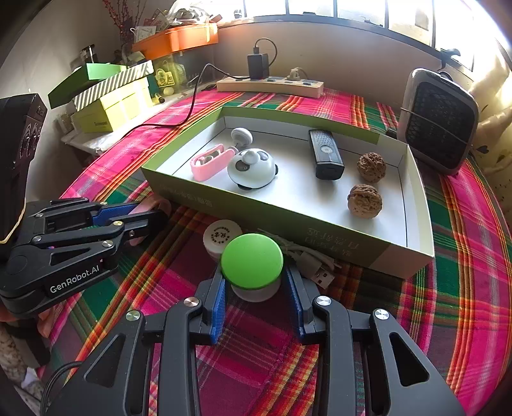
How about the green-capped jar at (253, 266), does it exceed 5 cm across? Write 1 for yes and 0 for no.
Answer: 0
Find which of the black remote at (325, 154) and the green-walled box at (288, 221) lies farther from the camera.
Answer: Comparing how far the black remote at (325, 154) and the green-walled box at (288, 221) are from the camera, the farther is the black remote.
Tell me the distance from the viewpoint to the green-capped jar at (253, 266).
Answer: The photo places the green-capped jar at (253, 266) at a depth of 9.9 cm.
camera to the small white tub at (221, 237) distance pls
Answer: Seen from the camera, the small white tub at (221, 237) lies at a depth of 12.5 cm.
